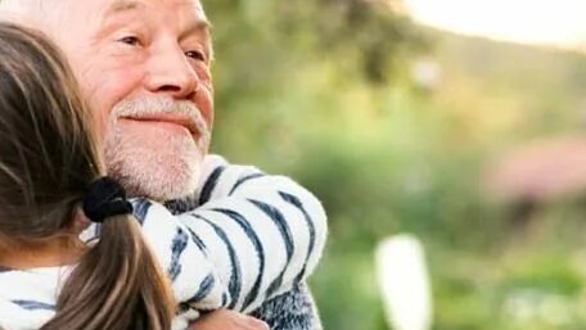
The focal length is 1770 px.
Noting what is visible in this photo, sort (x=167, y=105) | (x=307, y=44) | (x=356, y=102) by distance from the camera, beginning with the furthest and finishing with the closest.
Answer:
(x=356, y=102)
(x=307, y=44)
(x=167, y=105)

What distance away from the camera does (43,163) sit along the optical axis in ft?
5.15

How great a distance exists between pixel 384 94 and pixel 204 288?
3.31m

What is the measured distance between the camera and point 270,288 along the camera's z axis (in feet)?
5.70

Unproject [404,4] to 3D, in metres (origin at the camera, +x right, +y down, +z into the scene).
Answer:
(0.25, -0.37, 4.08)

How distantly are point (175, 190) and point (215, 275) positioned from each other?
0.15m

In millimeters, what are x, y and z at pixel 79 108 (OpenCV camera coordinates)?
(-196, -52, 1614)

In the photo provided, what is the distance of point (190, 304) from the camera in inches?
65.6

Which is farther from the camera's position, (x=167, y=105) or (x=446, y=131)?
(x=446, y=131)

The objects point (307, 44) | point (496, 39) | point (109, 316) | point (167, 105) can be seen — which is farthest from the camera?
point (496, 39)

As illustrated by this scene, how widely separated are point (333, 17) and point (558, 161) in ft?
37.6

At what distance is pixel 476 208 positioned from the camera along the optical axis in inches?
512

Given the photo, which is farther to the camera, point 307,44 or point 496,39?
point 496,39

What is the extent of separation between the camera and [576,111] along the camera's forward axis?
2099cm

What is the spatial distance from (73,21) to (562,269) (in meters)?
9.49

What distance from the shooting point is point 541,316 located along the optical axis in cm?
1013

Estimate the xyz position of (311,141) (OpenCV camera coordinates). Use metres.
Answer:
(0.13, -0.16, 12.37)

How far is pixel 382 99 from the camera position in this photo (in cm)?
480

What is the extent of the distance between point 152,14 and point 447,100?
47.1 ft

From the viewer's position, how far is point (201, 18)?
1.88m

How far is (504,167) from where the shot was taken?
15.5 meters

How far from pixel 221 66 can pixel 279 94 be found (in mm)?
209

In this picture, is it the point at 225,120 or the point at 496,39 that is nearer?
the point at 225,120
